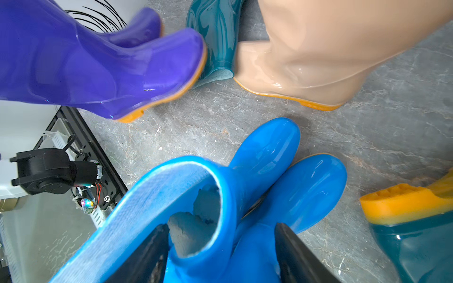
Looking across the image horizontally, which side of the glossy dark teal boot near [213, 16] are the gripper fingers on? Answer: right
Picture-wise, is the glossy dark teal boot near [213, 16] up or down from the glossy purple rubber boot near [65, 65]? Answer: up
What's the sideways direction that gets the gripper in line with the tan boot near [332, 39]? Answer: right
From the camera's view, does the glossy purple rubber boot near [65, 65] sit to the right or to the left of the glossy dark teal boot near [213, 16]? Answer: left
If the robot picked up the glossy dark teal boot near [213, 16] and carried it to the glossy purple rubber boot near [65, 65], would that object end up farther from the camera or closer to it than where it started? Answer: closer
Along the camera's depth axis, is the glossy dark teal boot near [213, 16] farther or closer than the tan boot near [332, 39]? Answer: farther
